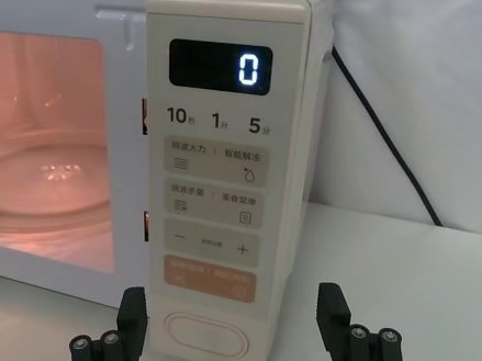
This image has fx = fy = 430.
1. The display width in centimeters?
roughly 2.3 centimeters
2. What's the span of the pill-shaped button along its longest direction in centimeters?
roughly 5.8 centimeters
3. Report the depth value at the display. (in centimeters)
roughly 21.6 centimeters
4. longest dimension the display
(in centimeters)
roughly 5.3 centimeters
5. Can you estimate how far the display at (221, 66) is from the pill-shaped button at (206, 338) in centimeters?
roughly 17.9 centimeters
